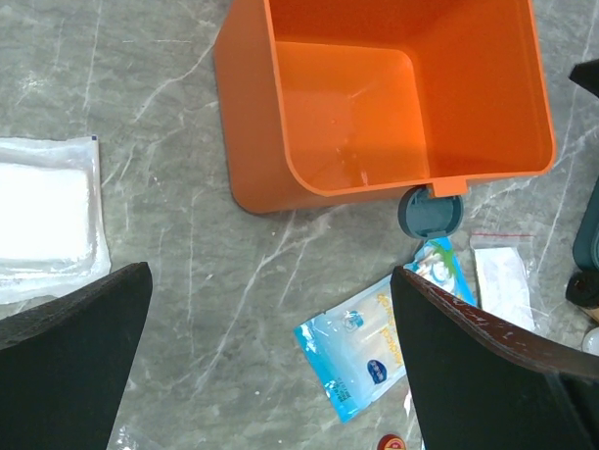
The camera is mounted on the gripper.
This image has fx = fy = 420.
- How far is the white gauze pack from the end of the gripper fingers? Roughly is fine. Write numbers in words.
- One hundred ninety-eight millimetres
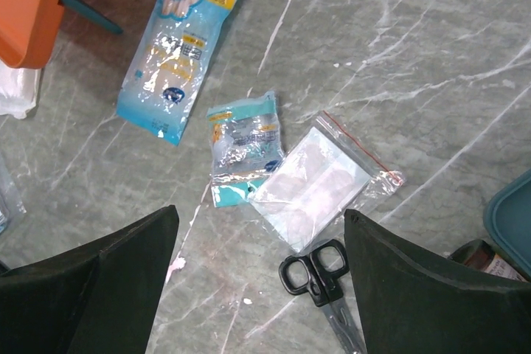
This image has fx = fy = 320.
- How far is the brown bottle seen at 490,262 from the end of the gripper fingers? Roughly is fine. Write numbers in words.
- One hundred fifty-seven millimetres
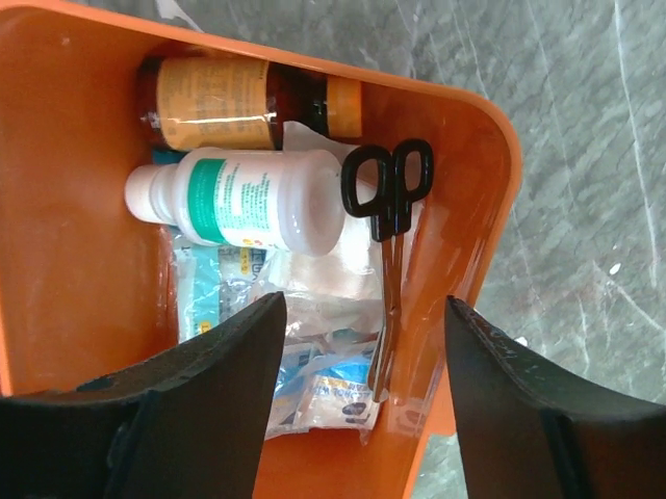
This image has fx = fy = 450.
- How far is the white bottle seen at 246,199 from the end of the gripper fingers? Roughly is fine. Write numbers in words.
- Sixty-nine millimetres
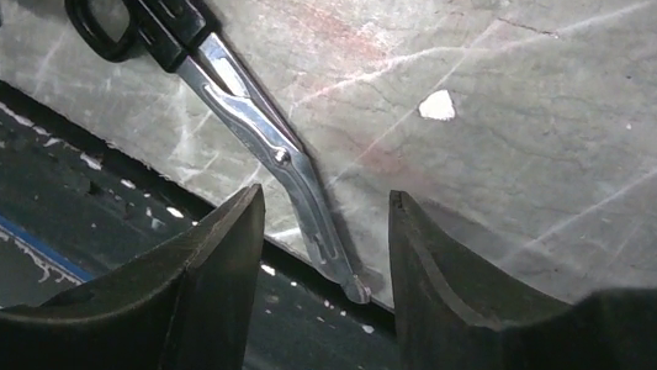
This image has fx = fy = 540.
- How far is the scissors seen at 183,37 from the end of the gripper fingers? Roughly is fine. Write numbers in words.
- Sixty-seven millimetres
